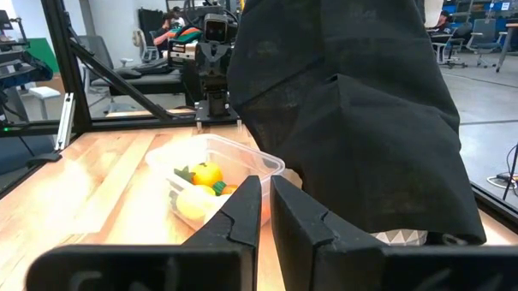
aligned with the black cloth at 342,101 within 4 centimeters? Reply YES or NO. NO
